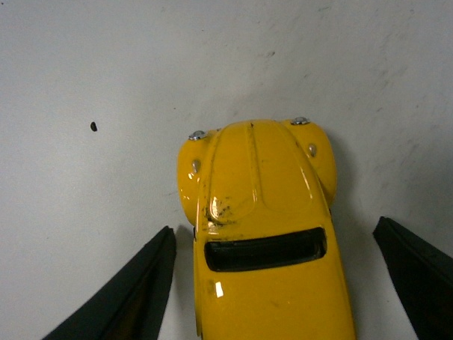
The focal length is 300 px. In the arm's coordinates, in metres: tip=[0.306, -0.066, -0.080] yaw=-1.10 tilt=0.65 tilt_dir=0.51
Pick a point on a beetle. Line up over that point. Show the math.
Beetle: at (262, 198)
Going straight down, the gripper lands at: (262, 230)
Gap right in the picture ≈ -0.002 m
Gap up in the picture ≈ 0.011 m
Picture right, in the arm's axes = (cos(yaw), sin(yaw)) = (cos(-1.10), sin(-1.10)) = (0.454, -0.891)
Picture up, in the arm's axes = (-sin(yaw), cos(yaw)) = (0.891, 0.454)
Move = gap right * picture right + gap up * picture up = -0.002 * (0.454, -0.891) + 0.011 * (0.891, 0.454) = (0.009, 0.007) m
New position = tip + move = (0.306, -0.066) + (0.009, 0.007) = (0.315, -0.059) m
Distance to move = sqrt(0.009^2 + 0.007^2) = 0.011 m
Lined up to begin with (within 0.02 m)? 0.011 < 0.02, so yes
